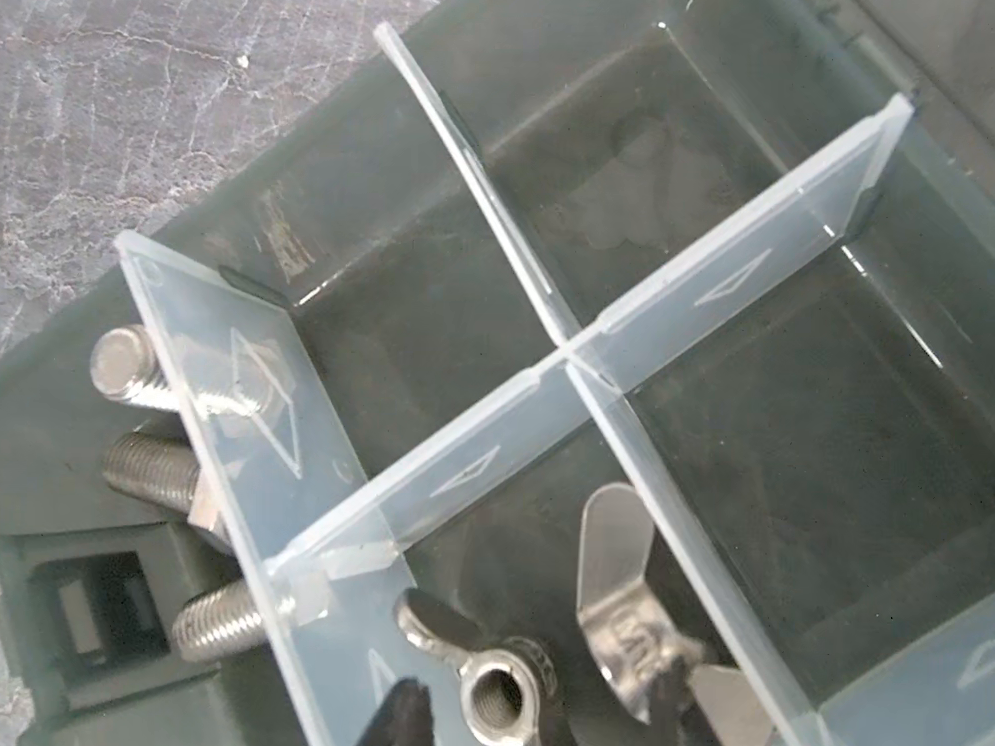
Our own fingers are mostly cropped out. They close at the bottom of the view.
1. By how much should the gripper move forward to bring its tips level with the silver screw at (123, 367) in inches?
2.4 in
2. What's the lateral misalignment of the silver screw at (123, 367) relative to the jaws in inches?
3.3 in left
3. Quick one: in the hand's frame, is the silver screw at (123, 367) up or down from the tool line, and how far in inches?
0.8 in up
